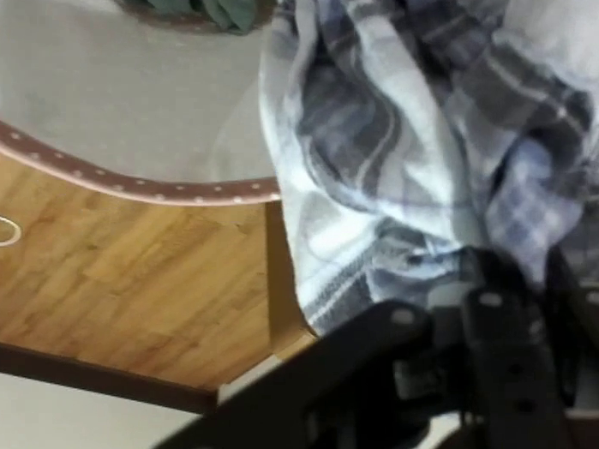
Q1. How far away does the spot at <115, 383> sit from the point where this was shot?
A1. About 2.64 m

Q2. Is the spot at <92, 339> located more distant from the camera compared to the spot at <458, 235>? Reply YES or NO.
A2. YES

Q3. If you measured straight from the spot at <156, 349> to the spot at <42, 126> with a ruler, what would you get?
A3. About 2.24 m

Q4. Can you tell how far the spot at <156, 349> is from the camera?
A4. About 2.58 m

Q5. What's the 3D distance the spot at <488, 164> to the spot at <92, 339>?
A5. About 2.53 m

Q6. What depth would a depth sensor at the camera report for the spot at <488, 164>?
A6. About 0.13 m

Q7. Depth of the spot at <46, 360> from the viewer?
A7. About 2.54 m

Q8. depth of the spot at <42, 126>
A8. About 0.44 m

